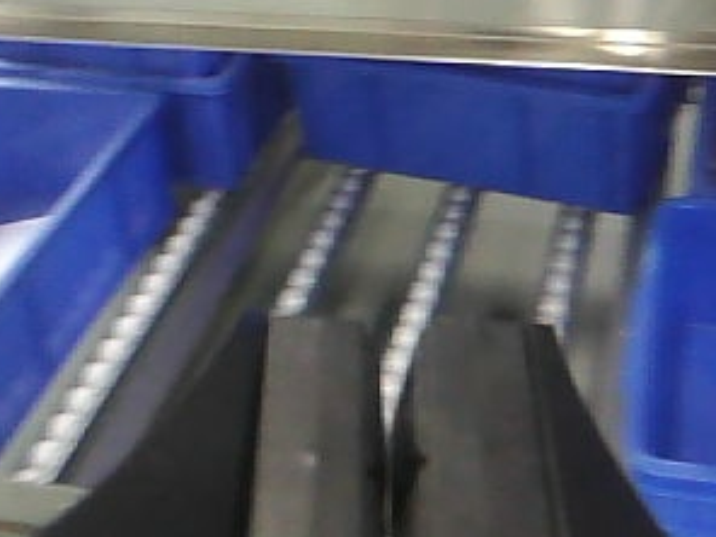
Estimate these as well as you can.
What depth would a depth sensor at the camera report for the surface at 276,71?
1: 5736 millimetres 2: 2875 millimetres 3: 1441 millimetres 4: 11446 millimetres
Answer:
3: 1441 millimetres
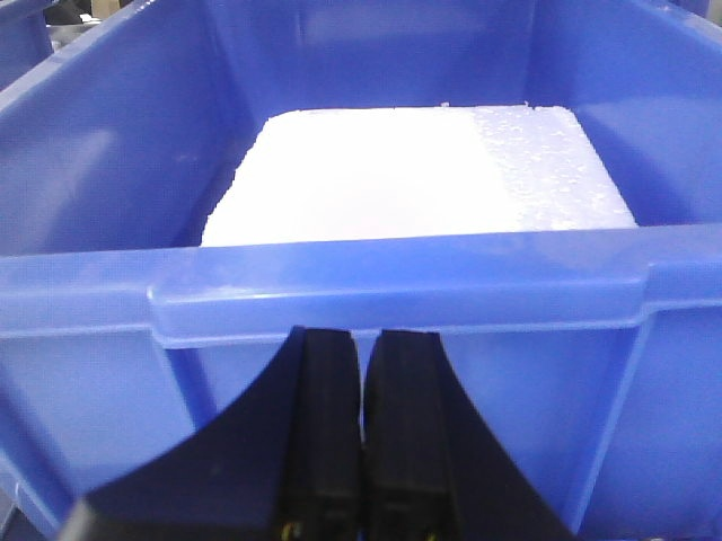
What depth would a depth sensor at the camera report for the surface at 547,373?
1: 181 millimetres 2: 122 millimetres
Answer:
1: 181 millimetres
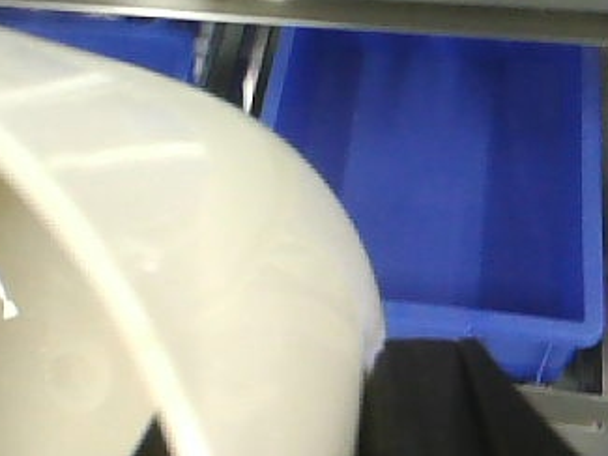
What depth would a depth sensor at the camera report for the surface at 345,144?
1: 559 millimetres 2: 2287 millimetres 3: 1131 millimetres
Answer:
3: 1131 millimetres
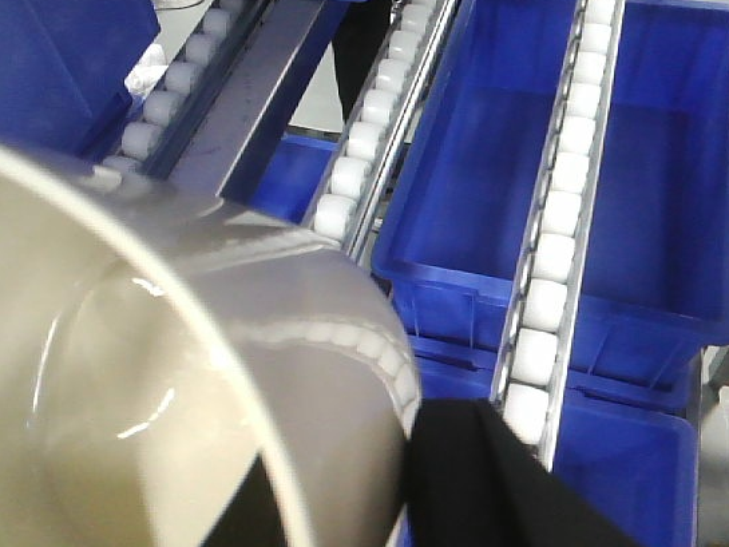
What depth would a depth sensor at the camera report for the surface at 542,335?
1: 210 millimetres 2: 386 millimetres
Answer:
2: 386 millimetres
